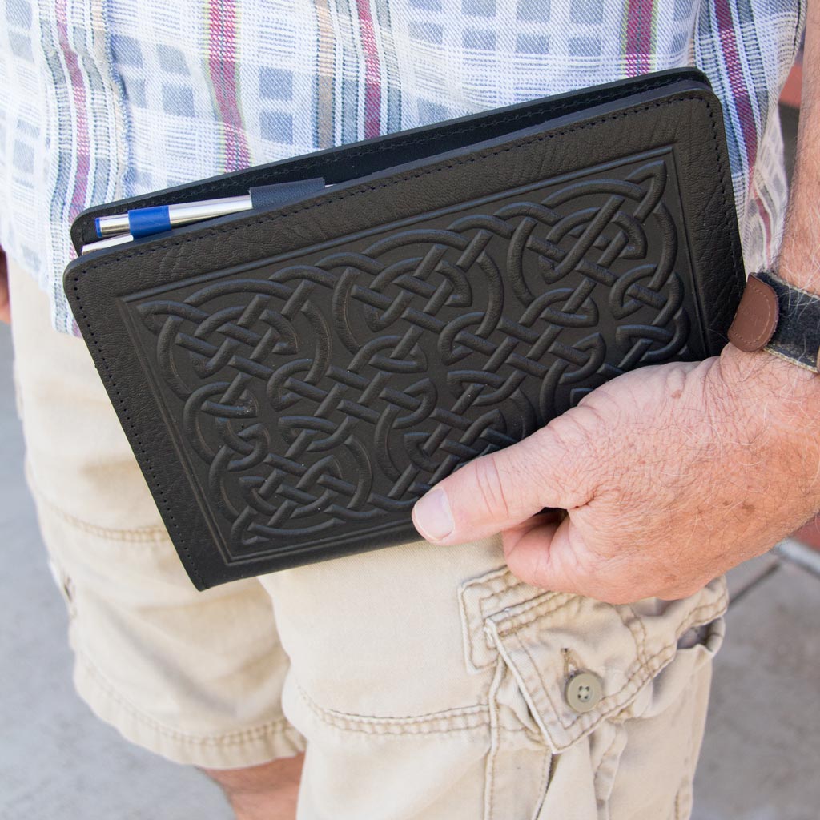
distance from the black leather portfolio @ (403, 311) to the pen @ (202, 209): 8 centimetres
depth to the pocket flap: 50 centimetres
the spot at (622, 419) depth value: 46 centimetres
range to the pen: 46 centimetres
estimated depth of the black leather portfolio: 47 centimetres
the spot at (456, 586) range from camera: 50 centimetres
the spot at (468, 460) depth estimate: 50 centimetres
